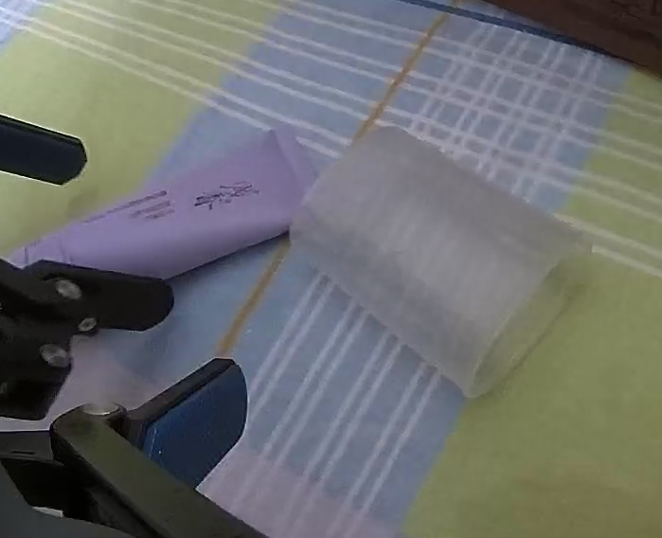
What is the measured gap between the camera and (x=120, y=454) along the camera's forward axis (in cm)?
8.4

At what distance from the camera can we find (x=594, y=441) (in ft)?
0.595

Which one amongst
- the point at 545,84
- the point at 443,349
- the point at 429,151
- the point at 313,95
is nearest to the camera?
the point at 443,349

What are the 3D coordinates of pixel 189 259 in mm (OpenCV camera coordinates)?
(-47, -3, 231)

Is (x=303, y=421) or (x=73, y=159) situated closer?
(x=303, y=421)

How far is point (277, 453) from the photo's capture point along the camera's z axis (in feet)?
0.680

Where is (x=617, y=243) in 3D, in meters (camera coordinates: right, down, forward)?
(0.087, -0.007, 0.203)

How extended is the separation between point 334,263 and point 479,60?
0.099 meters

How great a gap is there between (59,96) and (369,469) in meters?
0.222

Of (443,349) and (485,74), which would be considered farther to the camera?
(485,74)

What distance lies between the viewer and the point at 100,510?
8.2 centimetres

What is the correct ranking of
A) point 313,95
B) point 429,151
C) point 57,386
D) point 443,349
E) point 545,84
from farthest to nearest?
point 313,95
point 545,84
point 429,151
point 443,349
point 57,386

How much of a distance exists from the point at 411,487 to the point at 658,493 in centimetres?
6.8

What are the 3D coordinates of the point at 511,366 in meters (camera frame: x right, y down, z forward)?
(0.050, 0.028, 0.193)

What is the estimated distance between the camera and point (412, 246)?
190 mm

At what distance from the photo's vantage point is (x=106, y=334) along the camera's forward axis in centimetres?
24.3

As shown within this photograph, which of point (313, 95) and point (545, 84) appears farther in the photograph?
point (313, 95)

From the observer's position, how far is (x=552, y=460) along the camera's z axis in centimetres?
18.3

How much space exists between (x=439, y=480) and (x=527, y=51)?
15.4cm

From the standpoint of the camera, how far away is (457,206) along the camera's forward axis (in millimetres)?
191

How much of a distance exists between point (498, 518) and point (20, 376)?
12.6 cm

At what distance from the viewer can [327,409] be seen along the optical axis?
0.209 metres

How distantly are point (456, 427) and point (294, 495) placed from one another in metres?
0.051
